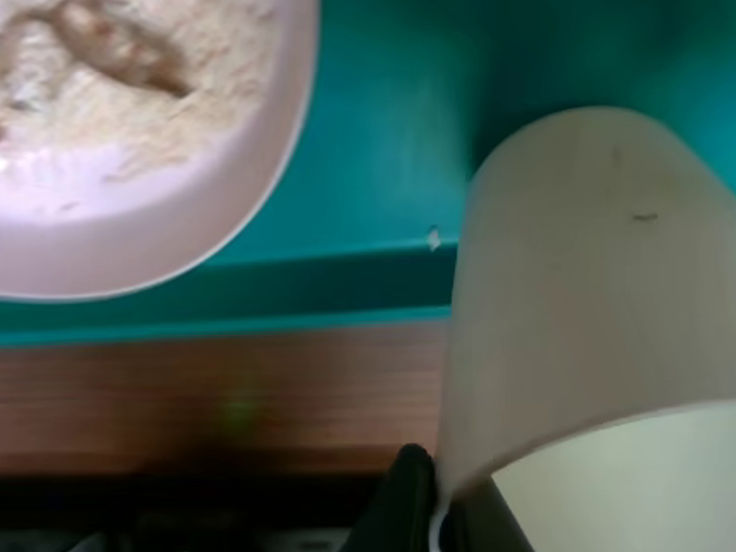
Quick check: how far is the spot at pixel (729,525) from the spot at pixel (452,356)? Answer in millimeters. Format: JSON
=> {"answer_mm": 69}
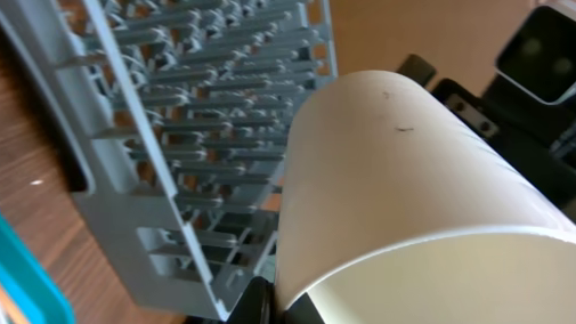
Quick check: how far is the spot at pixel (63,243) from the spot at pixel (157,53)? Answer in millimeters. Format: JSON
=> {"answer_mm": 202}
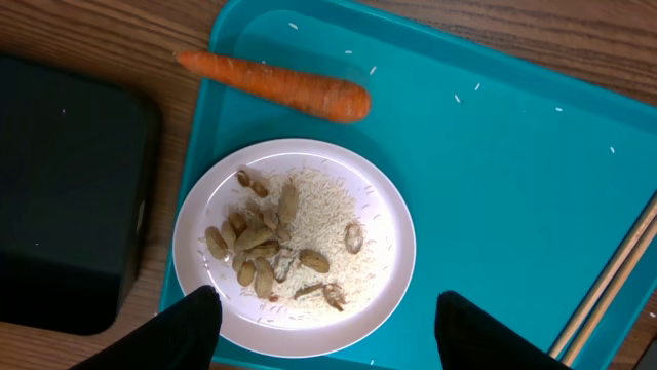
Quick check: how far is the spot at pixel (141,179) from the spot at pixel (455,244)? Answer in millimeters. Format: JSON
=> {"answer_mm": 252}
